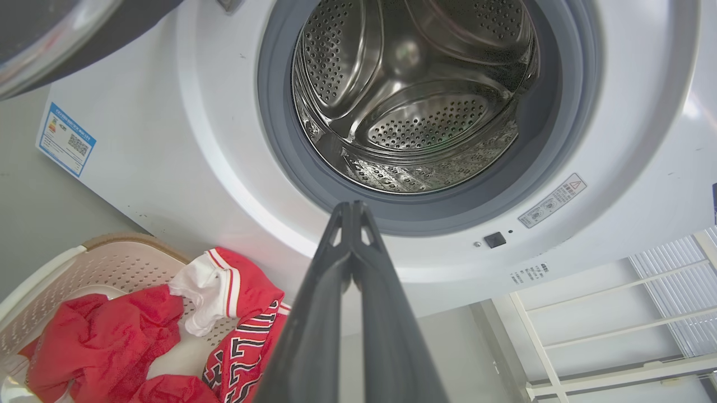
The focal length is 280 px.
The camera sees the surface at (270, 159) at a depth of 360 mm.
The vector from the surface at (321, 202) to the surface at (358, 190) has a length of 80 mm.
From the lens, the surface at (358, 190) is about 444 mm away.
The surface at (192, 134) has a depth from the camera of 330 mm.
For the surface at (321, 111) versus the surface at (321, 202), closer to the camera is the surface at (321, 202).
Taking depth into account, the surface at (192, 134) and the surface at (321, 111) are 429 mm apart.
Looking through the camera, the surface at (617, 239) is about 322 mm away.
